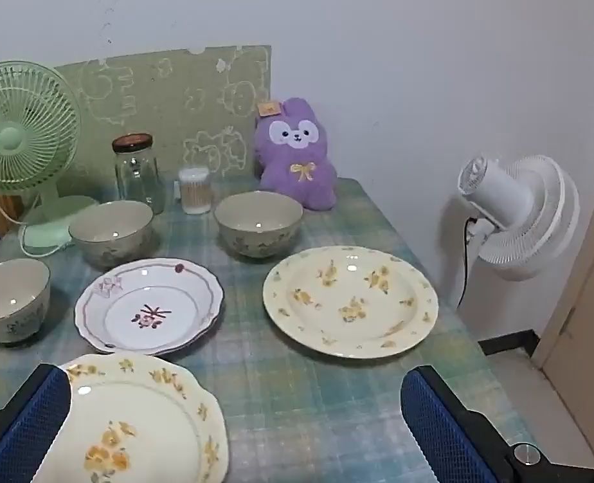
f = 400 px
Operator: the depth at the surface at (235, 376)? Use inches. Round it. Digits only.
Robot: 15
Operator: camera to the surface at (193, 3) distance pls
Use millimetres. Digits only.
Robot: 612
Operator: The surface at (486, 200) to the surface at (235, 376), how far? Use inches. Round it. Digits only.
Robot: 24
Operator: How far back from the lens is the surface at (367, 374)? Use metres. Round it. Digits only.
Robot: 0.39
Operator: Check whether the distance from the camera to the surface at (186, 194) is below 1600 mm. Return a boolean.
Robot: true
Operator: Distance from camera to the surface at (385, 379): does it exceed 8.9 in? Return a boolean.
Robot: true
